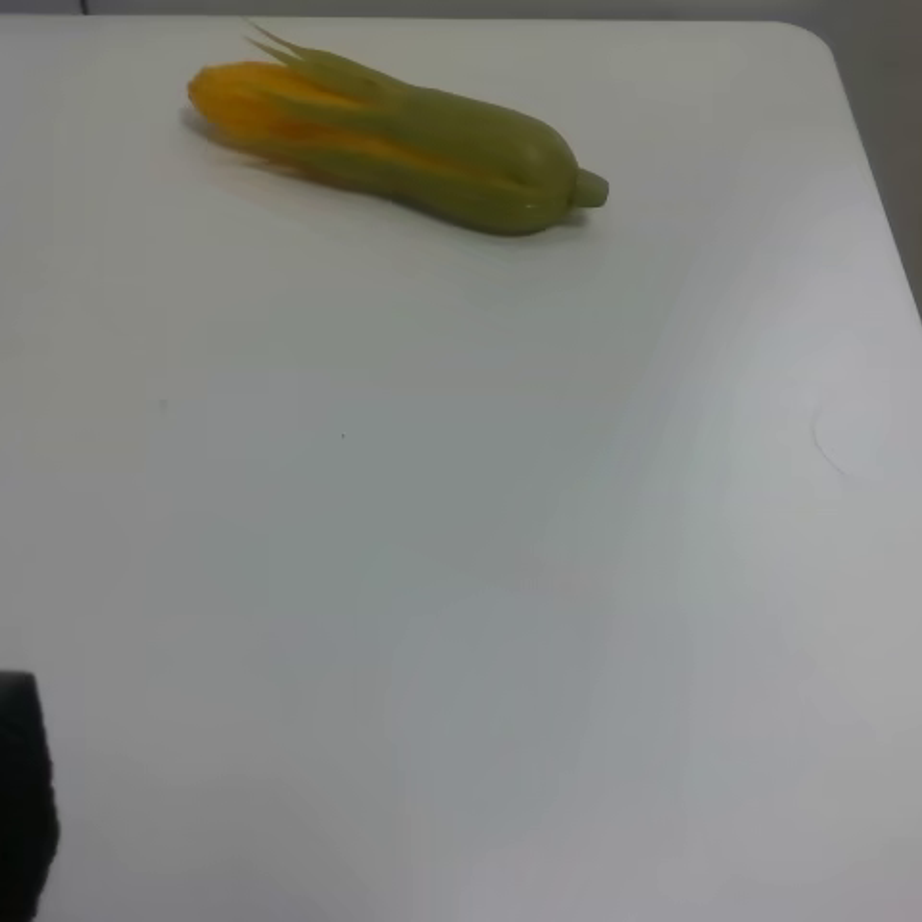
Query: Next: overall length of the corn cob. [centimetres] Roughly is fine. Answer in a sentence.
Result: I'd say 19 cm.
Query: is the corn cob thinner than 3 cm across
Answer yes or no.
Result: no
